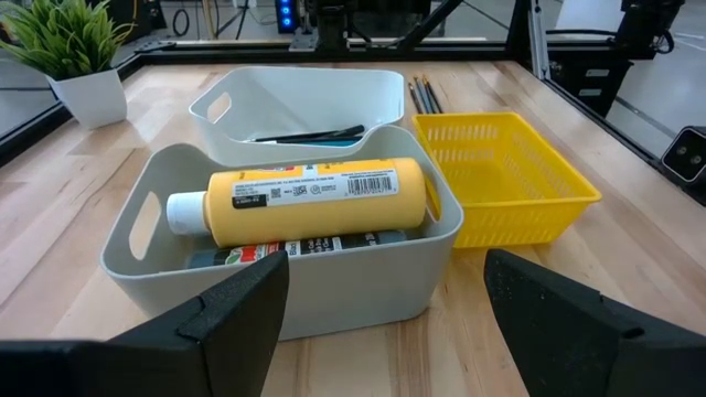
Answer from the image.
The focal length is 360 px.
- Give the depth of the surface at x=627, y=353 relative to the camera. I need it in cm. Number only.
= 5.8
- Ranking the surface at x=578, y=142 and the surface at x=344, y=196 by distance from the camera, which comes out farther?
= surface at x=578, y=142
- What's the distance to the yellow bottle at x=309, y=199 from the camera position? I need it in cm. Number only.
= 22.0
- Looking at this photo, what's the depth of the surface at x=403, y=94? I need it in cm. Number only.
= 36.1
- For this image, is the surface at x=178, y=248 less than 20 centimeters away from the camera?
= no
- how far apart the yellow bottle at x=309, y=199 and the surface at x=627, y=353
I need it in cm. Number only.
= 18.0
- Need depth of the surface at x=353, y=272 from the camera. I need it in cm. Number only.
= 19.4
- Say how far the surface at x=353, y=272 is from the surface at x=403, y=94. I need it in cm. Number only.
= 22.8
